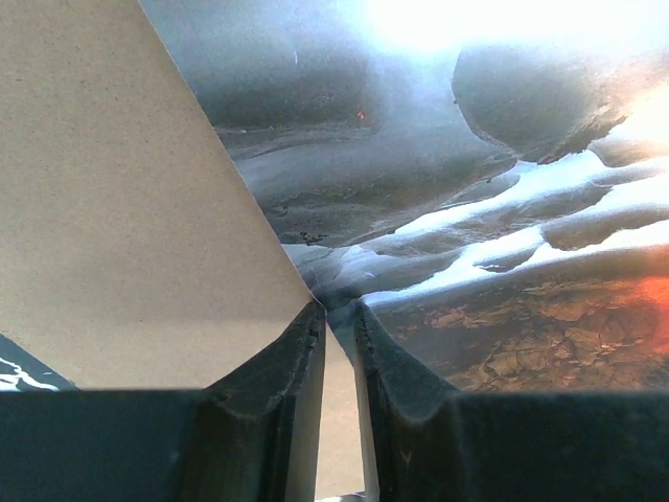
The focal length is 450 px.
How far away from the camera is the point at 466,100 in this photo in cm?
10.0

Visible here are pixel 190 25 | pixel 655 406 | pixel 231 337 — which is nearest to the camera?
pixel 655 406

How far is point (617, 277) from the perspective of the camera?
0.484 ft

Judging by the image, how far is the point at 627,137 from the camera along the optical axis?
0.360 feet

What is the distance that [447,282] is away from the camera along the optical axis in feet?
0.468

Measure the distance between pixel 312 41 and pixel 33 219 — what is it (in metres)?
0.085

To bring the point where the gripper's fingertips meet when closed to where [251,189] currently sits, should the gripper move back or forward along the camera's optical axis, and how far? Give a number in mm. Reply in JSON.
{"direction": "back", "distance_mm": 35}

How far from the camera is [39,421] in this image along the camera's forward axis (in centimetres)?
3.2

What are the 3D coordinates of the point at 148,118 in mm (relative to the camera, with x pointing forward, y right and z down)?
(100, -41, -29)

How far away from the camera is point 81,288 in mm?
136

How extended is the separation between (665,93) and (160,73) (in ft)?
0.369

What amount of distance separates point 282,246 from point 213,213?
0.021 meters

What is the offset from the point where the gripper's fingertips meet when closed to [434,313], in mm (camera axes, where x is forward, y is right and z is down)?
(4, 33, 2)

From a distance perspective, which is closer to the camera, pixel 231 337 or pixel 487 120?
pixel 487 120

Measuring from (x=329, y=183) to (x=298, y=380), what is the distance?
5.2 centimetres

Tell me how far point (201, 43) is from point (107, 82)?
22 millimetres

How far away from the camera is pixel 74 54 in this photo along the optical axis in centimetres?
9.0

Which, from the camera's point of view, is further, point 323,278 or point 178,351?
point 178,351

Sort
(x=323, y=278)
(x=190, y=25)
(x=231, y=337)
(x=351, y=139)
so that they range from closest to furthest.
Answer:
(x=190, y=25) → (x=351, y=139) → (x=323, y=278) → (x=231, y=337)

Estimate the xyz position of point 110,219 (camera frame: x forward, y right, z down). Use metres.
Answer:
(0.119, -0.058, -0.008)

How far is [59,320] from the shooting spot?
0.146 m

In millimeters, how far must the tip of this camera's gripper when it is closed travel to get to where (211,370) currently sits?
59

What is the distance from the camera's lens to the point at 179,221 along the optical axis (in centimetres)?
12.0

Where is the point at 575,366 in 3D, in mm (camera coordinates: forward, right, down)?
(184, 101, 48)

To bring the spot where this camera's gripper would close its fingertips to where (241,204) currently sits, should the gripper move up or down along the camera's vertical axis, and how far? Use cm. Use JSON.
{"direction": "up", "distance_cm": 3.1}

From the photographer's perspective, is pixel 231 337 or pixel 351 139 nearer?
pixel 351 139
